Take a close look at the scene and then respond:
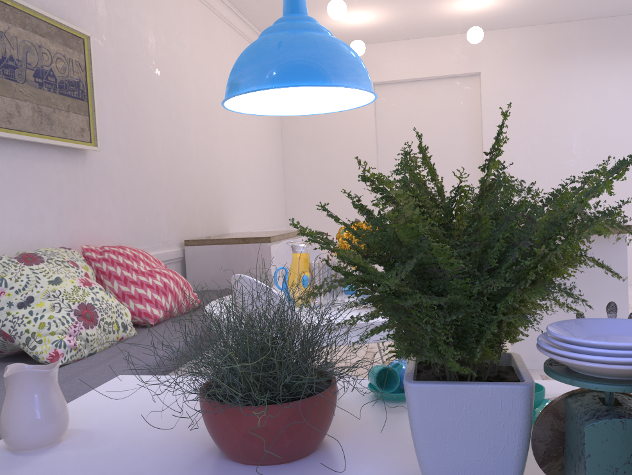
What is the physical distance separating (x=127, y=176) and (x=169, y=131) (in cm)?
69

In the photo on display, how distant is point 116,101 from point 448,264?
315 cm

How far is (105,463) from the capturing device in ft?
3.12

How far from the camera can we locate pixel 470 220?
2.40 feet

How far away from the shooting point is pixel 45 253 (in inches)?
95.2

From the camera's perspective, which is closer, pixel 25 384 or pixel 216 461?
pixel 216 461

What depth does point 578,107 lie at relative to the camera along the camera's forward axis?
6287mm

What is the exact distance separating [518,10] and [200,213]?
3884mm

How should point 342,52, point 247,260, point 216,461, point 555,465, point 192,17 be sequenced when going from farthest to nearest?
point 192,17, point 247,260, point 342,52, point 216,461, point 555,465

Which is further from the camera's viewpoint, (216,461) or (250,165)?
(250,165)

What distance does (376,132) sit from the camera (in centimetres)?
691

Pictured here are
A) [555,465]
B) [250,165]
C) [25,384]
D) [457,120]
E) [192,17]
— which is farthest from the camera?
[457,120]

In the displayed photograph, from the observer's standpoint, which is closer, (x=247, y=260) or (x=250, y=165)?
(x=247, y=260)

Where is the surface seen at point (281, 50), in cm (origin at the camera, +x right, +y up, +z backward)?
(-11, 61, -184)

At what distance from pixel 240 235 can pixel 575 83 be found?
14.1 feet

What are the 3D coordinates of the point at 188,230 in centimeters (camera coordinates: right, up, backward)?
(-97, 6, -432)

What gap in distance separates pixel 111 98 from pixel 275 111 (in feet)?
4.90

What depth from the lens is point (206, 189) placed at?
15.3 ft

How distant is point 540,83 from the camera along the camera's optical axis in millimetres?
6356

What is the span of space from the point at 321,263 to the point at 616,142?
5267 mm

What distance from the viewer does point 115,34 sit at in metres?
3.42

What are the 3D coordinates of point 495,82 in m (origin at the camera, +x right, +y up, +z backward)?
(2.04, 1.76, -6.45)

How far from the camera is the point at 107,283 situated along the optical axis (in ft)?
9.25
